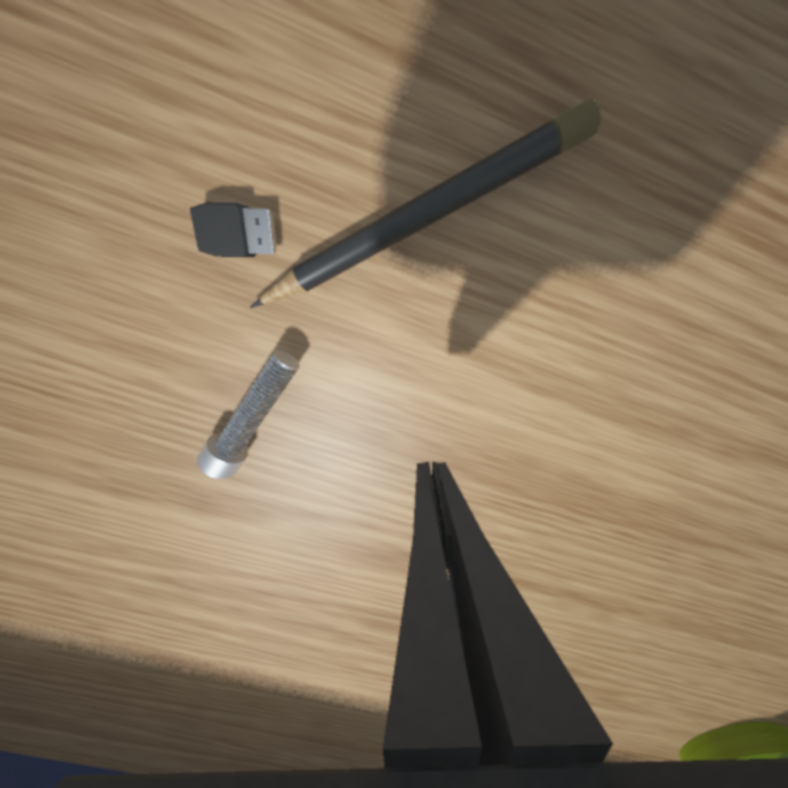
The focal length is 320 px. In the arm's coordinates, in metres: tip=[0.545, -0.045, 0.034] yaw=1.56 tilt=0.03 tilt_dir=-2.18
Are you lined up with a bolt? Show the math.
Bolt: at (246, 418)
Where the gripper would land: (421, 409)
Gap right in the picture ≈ -0.074 m
Gap up in the picture ≈ 0.004 m
Picture right, in the arm's axes = (cos(yaw), sin(yaw)) = (cos(1.56), sin(1.56)) = (0.011, 1.000)
Picture up, in the arm's axes = (-sin(yaw), cos(yaw)) = (-1.000, 0.011)
Move = gap right * picture right + gap up * picture up = -0.074 * (0.011, 1.000) + 0.004 * (-1.000, 0.011) = (-0.005, -0.074) m
New position = tip + move = (0.545, -0.045) + (-0.005, -0.074) = (0.540, -0.119) m
Distance to move = sqrt((-0.005)^2 + (-0.074)^2) = 0.074 m
Lined up (within 0.02 m)? 0.074 >= 0.02, so no
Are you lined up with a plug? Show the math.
Plug: at (232, 230)
Where the gripper would land: (421, 409)
Gap right in the picture ≈ -0.066 m
Gap up in the picture ≈ 0.075 m
Picture right, in the arm's axes = (cos(yaw), sin(yaw)) = (cos(1.56), sin(1.56)) = (0.011, 1.000)
Picture up, in the arm's axes = (-sin(yaw), cos(yaw)) = (-1.000, 0.011)
Move = gap right * picture right + gap up * picture up = -0.066 * (0.011, 1.000) + 0.075 * (-1.000, 0.011) = (-0.076, -0.065) m
New position = tip + move = (0.545, -0.045) + (-0.076, -0.065) = (0.469, -0.110) m
Distance to move = sqrt((-0.076)^2 + (-0.065)^2) = 0.100 m
Lined up (within 0.02 m)? 0.100 >= 0.02, so no
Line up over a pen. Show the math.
Pen: at (442, 200)
Where the gripper would land: (421, 409)
Gap right in the picture ≈ 0.005 m
Gap up in the picture ≈ 0.081 m
Picture right, in the arm's axes = (cos(yaw), sin(yaw)) = (cos(1.56), sin(1.56)) = (0.011, 1.000)
Picture up, in the arm's axes = (-sin(yaw), cos(yaw)) = (-1.000, 0.011)
Move = gap right * picture right + gap up * picture up = 0.005 * (0.011, 1.000) + 0.081 * (-1.000, 0.011) = (-0.081, 0.006) m
New position = tip + move = (0.545, -0.045) + (-0.081, 0.006) = (0.464, -0.039) m
Distance to move = sqrt((-0.081)^2 + 0.006^2) = 0.081 m
Lined up to begin with (within 0.02 m)? 0.081 >= 0.02, so no
